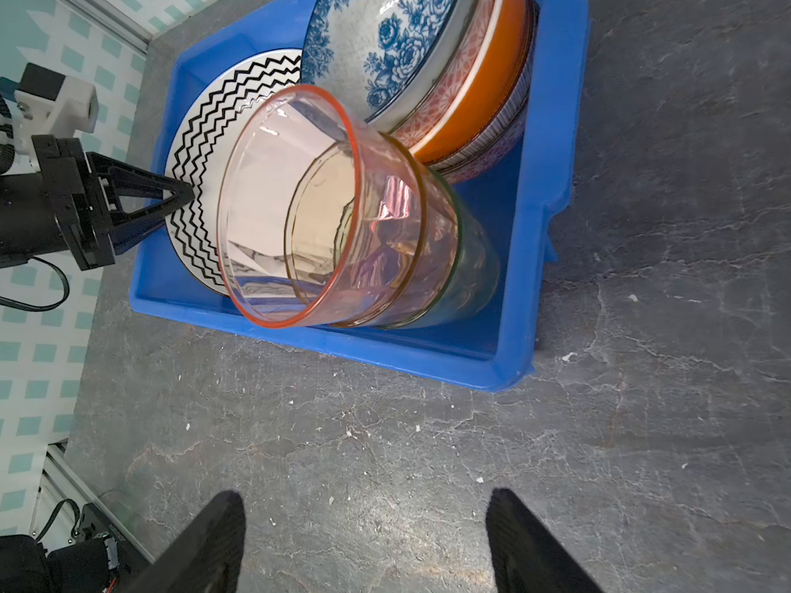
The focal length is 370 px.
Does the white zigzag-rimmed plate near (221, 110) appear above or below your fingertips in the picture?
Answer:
Above.
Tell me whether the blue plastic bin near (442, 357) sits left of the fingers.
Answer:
No.
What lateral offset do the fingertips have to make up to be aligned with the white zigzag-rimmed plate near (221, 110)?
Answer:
130 millimeters to the left.
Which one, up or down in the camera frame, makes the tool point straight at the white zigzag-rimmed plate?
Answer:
Up.
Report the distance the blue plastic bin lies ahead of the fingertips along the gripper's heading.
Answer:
About 82 millimeters.
